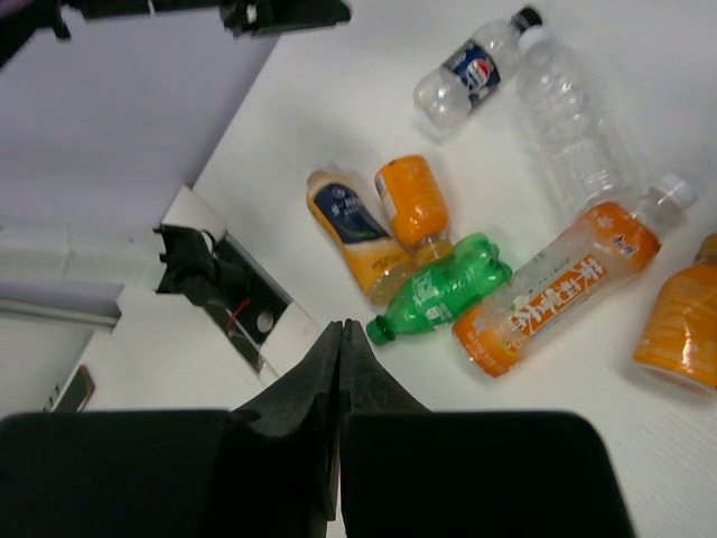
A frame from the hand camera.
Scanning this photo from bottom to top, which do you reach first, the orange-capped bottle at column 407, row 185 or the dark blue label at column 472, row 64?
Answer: The orange-capped bottle
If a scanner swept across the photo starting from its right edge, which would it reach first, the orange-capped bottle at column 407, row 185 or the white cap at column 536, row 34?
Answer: The white cap
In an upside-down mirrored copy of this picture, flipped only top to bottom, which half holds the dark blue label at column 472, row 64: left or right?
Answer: Right
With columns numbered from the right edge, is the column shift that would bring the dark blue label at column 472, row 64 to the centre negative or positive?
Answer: Positive
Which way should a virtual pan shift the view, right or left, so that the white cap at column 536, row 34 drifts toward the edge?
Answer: Left
